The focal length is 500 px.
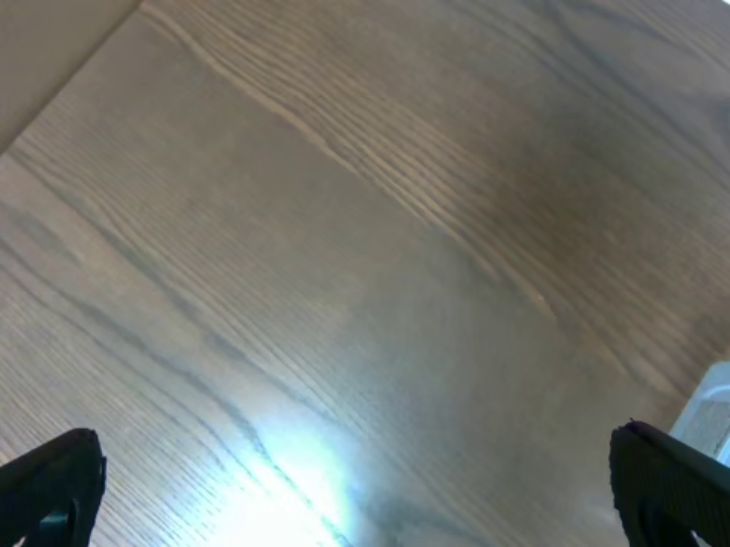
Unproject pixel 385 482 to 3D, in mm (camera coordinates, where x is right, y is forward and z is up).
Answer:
(17, 413, -176)

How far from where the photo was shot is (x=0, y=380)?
449 mm

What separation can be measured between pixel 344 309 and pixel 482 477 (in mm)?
184

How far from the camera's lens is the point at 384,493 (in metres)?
0.41

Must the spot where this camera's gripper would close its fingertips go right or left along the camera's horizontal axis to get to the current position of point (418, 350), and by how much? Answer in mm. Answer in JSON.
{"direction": "right", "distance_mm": 47}

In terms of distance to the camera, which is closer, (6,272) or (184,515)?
(184,515)

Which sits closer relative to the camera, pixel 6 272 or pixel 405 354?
pixel 405 354

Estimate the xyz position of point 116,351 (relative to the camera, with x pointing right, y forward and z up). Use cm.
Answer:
(-22.4, 44.6, -7.1)

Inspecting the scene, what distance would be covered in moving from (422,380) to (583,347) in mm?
142

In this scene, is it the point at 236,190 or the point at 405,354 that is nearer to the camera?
the point at 405,354

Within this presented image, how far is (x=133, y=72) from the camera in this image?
0.49 meters

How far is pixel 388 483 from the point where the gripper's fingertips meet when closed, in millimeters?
349

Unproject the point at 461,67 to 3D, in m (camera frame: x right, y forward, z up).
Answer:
(0.093, 0.473, 0.198)

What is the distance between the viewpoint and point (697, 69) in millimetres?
457

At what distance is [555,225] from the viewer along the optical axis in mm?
441

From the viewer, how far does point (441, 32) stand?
1.575 feet

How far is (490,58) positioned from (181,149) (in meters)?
0.31

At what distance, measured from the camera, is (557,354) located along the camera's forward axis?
0.42 meters

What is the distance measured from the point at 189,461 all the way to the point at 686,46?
0.60 meters

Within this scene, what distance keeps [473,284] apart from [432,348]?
67 mm

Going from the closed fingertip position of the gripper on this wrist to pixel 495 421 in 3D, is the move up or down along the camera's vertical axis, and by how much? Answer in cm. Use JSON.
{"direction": "down", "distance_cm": 9.2}

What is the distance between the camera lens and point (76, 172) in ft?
1.57

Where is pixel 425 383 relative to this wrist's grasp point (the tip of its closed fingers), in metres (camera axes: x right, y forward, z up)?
(0.051, 0.330, -0.061)

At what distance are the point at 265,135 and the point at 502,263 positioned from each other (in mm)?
252

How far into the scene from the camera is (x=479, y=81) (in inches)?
18.46
